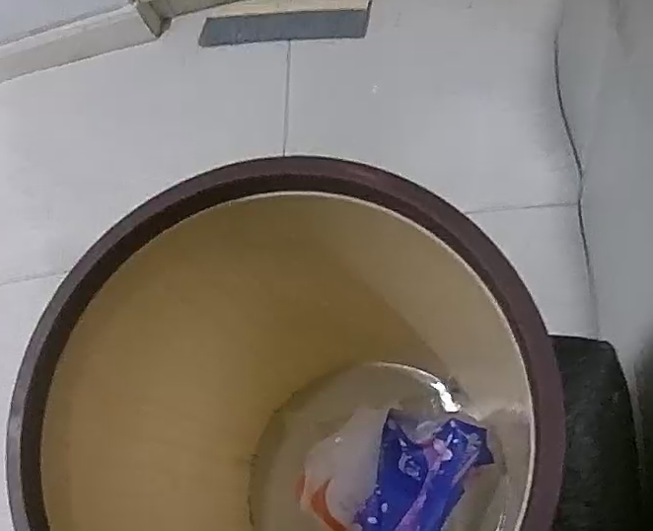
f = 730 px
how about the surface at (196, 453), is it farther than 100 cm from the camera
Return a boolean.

False

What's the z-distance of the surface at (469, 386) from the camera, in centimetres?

43.7

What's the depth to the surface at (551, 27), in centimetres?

91.2

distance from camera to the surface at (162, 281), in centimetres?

37.3

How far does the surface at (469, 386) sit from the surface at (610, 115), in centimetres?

26.9

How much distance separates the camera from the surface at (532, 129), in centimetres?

86.6

